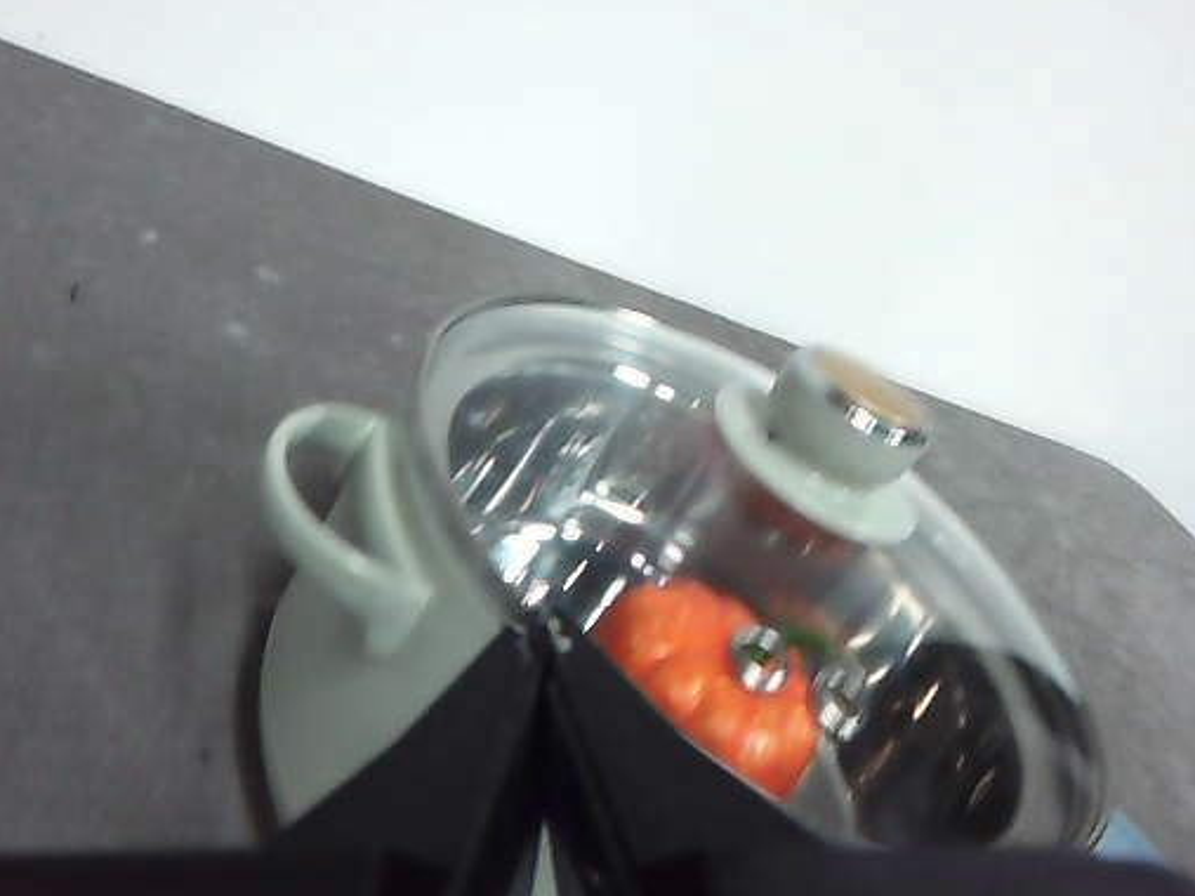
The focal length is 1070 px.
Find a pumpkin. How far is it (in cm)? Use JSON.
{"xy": [668, 633], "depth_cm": 32.9}
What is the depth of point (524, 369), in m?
0.378
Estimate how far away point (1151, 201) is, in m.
0.986
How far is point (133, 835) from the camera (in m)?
0.312
